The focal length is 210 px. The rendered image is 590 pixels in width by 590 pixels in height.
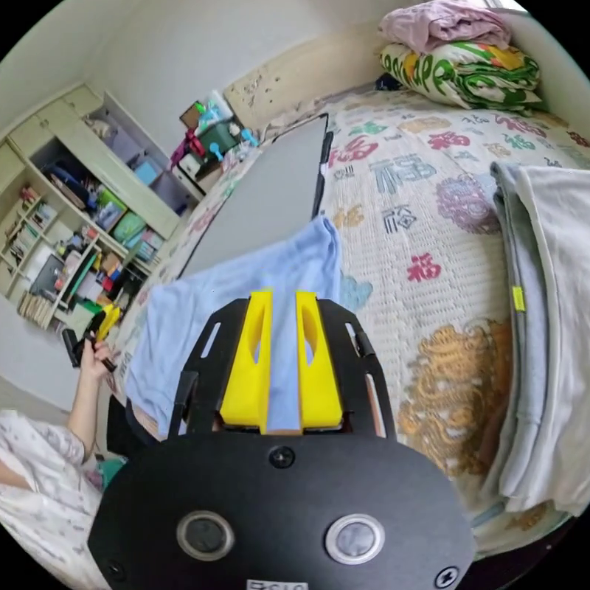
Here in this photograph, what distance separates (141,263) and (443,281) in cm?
452.4

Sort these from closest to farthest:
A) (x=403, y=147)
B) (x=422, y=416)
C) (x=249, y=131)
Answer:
(x=422, y=416), (x=403, y=147), (x=249, y=131)

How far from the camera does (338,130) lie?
143.4cm

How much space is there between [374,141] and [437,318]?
1.187m

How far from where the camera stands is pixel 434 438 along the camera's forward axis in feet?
1.039

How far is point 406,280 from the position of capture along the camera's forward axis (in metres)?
0.536

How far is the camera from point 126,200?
9.786 ft

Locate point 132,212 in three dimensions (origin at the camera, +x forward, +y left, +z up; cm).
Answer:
(327.7, 329.5, 172.8)

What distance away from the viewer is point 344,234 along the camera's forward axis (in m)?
0.736

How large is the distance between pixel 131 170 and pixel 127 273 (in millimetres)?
2148

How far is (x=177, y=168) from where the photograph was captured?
3092mm

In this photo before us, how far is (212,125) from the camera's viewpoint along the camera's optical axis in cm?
258.3

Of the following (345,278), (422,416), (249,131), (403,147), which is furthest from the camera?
(249,131)

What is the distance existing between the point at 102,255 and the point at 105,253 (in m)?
0.083

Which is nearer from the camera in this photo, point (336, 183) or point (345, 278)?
point (345, 278)

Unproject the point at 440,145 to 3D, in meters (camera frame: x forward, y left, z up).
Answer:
(0.755, -0.747, 0.759)

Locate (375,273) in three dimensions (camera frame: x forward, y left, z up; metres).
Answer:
(0.595, -0.241, 0.063)

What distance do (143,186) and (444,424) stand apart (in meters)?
5.163

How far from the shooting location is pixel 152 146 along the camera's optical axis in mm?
3111

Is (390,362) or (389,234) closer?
(390,362)

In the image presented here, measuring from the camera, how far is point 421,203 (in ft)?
2.089

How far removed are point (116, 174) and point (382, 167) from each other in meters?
4.619

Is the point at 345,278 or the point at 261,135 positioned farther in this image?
the point at 261,135
